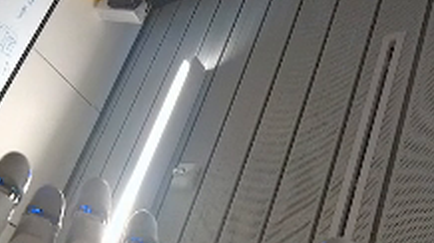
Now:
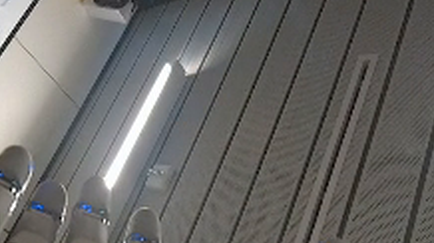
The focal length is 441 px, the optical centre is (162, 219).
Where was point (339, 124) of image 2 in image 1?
[368, 107]
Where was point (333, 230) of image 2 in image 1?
[369, 217]
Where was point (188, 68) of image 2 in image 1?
[206, 63]
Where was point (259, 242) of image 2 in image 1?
[292, 234]
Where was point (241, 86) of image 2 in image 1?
[263, 77]
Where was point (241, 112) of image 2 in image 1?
[264, 103]
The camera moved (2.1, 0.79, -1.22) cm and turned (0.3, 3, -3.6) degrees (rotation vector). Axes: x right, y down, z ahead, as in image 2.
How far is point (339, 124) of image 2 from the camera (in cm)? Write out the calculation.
In image 1: (368, 107)
Lens distortion: small, but non-square pixels can throw off triangulation
Depth ≈ 166.9 cm
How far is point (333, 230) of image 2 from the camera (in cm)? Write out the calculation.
In image 1: (369, 217)
Lens distortion: small
With the camera's turn undone = (369, 217) rotated by (-0.3, -3, 3.6) degrees = (341, 231)
Shift in x = 341 - 333 = 8 px, too small to triangulate
Depth ≈ 148.6 cm
